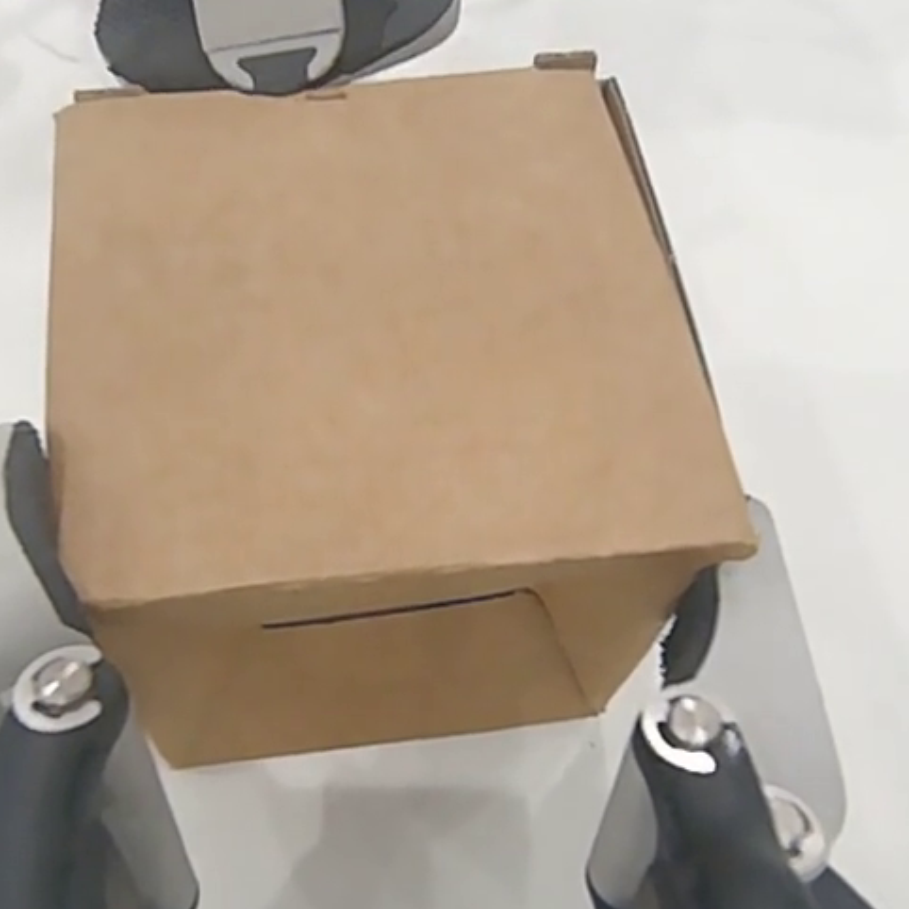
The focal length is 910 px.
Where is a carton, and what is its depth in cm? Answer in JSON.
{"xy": [370, 342], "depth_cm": 11.8}
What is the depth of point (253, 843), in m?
0.160
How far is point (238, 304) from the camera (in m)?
0.119
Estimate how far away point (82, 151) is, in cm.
13.1
